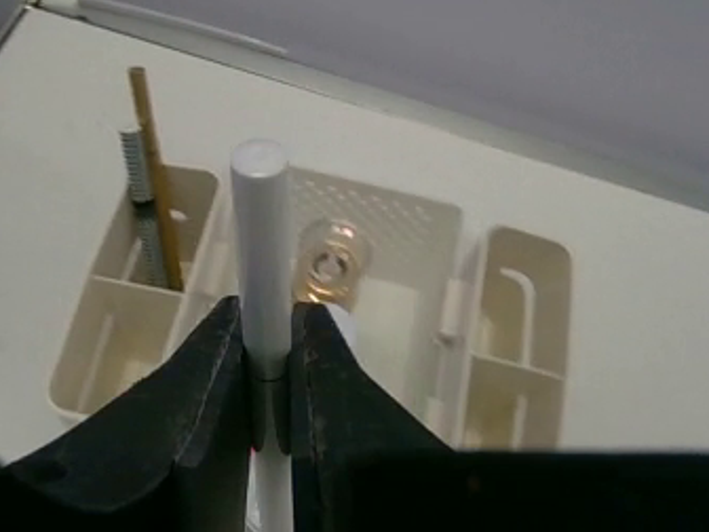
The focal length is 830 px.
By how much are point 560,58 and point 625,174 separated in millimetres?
111

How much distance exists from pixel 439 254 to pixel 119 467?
0.40 meters

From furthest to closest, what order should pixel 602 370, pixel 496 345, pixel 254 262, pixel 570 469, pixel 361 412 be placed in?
pixel 602 370 → pixel 496 345 → pixel 254 262 → pixel 361 412 → pixel 570 469

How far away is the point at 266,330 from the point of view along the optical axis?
12.0 centimetres

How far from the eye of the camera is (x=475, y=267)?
14.61 inches

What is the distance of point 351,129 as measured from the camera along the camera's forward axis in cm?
57.9

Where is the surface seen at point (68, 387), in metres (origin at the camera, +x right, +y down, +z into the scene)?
(-0.116, 0.049, 0.331)

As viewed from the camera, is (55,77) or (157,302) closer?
(157,302)

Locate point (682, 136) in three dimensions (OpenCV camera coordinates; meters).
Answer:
(0.230, -0.092, 0.587)

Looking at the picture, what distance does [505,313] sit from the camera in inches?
15.00

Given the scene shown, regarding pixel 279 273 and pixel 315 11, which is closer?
pixel 279 273

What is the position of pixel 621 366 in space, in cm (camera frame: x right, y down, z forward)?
(16.4, 6.1, 52.3)

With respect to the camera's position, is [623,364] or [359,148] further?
[359,148]

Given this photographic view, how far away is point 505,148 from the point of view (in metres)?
0.60

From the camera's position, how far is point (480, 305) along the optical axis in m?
0.38

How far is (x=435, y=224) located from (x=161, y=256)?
149 mm

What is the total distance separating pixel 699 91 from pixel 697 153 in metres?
0.06

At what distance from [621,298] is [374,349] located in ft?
0.56

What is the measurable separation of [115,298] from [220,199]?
0.214ft

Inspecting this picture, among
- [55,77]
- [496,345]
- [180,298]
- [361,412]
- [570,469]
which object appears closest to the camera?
[570,469]

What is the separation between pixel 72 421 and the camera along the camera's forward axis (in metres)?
0.32

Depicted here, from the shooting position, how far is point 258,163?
107 millimetres

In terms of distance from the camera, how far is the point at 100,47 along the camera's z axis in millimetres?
578
